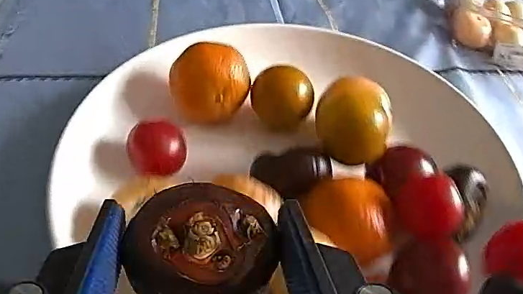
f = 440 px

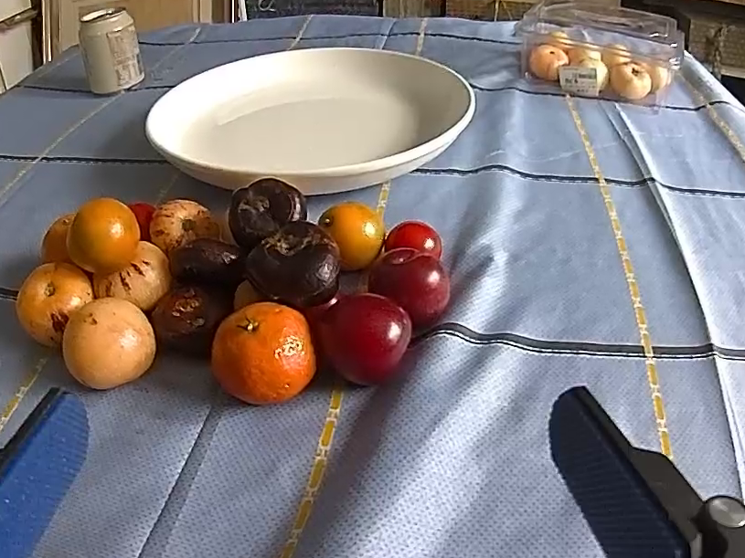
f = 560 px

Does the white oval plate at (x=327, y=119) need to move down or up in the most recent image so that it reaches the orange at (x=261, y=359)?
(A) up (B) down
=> B
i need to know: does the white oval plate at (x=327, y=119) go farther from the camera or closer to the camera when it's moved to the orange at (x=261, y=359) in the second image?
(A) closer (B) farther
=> A
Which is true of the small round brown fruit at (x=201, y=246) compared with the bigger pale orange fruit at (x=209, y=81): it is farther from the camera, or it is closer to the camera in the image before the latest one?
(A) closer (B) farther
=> A
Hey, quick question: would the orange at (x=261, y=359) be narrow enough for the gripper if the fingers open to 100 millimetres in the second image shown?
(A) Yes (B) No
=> A
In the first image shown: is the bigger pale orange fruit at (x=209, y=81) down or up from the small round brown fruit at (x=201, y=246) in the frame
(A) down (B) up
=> B
